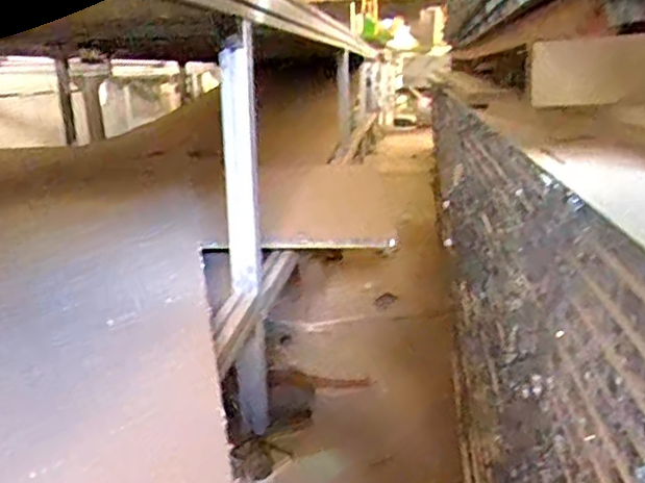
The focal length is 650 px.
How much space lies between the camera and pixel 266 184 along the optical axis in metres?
2.788

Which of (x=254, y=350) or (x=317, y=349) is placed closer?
(x=254, y=350)

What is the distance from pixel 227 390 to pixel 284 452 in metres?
0.184

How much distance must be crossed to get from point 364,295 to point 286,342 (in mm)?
532

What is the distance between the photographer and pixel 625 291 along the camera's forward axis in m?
0.267

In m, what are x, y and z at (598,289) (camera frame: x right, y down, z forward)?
(0.129, 0.023, 0.302)

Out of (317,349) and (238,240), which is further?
(317,349)

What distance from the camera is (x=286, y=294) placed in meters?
1.649

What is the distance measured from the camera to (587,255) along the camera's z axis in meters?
0.325

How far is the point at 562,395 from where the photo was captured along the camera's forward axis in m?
0.357

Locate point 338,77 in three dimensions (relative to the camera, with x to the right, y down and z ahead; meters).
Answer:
(0.060, -0.635, 2.497)

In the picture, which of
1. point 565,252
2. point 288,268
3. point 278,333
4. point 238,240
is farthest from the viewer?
point 278,333

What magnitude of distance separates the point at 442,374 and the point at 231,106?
0.543 metres

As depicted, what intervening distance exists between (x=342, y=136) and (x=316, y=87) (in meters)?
0.237

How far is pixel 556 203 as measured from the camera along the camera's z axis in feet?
1.286

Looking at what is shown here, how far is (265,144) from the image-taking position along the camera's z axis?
2709mm

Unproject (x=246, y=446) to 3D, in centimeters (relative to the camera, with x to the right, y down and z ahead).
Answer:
(-13.0, 35.0, 110.1)

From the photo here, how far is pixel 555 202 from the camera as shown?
1.292 feet

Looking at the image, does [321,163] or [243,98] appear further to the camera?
[321,163]

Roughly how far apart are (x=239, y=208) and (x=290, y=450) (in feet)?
1.534

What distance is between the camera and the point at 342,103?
2.598 metres

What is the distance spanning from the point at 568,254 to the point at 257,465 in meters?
0.891

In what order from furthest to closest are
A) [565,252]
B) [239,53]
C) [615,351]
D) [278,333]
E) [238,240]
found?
[278,333] > [238,240] > [239,53] > [565,252] > [615,351]
